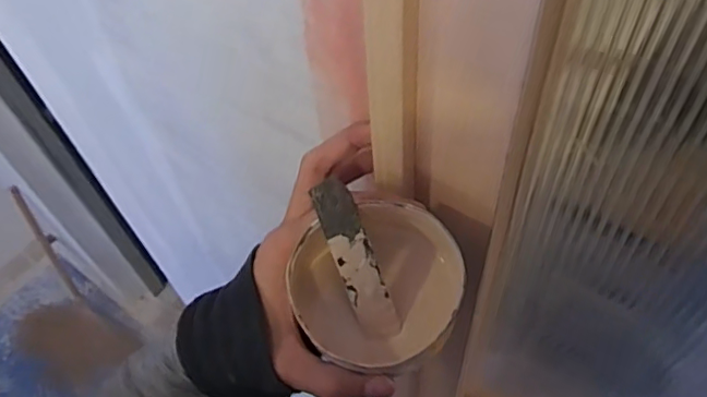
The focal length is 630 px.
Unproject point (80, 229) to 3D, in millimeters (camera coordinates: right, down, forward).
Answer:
(-935, 106, 2145)

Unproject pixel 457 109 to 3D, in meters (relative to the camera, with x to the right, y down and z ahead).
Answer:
(0.048, -0.041, 0.288)

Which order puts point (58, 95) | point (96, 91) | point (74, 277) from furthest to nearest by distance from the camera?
point (74, 277) > point (58, 95) > point (96, 91)

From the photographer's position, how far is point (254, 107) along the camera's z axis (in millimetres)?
447

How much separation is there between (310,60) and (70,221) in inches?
79.80

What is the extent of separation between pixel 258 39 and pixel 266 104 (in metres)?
0.060

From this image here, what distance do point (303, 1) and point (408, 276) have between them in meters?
0.155

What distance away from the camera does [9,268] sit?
2592 millimetres

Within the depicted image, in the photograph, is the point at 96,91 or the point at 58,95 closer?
the point at 96,91

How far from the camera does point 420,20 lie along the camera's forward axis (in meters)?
0.262

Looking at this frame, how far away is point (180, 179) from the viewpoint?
0.712 m

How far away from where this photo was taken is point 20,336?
2.474 m

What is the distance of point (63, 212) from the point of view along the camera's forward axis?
209.8cm

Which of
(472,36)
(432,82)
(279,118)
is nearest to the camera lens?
(472,36)

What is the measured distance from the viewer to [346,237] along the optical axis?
0.324 m

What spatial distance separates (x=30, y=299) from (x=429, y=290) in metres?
2.675

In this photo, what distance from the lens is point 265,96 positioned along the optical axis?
1.386ft

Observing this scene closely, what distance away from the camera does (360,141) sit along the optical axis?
350 millimetres

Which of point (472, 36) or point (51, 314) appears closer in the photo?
point (472, 36)

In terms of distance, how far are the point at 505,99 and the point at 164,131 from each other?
0.448m

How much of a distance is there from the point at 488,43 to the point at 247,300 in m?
0.186

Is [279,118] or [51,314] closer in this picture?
[279,118]

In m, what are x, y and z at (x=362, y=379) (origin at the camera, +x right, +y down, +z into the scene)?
(0.005, 0.088, 0.307)
